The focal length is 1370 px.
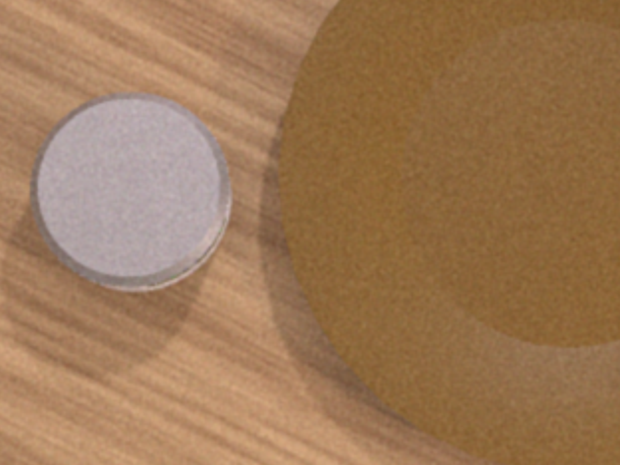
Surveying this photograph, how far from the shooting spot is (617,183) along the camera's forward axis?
630mm

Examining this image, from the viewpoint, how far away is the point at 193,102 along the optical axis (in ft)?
2.077

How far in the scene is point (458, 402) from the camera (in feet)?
1.989

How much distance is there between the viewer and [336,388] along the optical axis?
2.033 feet

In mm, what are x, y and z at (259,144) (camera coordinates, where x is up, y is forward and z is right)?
(41, 632, -23)

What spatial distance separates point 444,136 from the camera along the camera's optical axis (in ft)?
2.069

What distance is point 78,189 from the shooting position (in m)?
0.591

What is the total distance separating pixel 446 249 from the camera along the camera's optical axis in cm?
62.4

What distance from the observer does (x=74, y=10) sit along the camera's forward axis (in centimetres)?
63.6

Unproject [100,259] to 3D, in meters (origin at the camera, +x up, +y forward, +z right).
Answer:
(-0.011, 0.588, -0.089)

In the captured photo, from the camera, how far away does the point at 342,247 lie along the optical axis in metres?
0.614
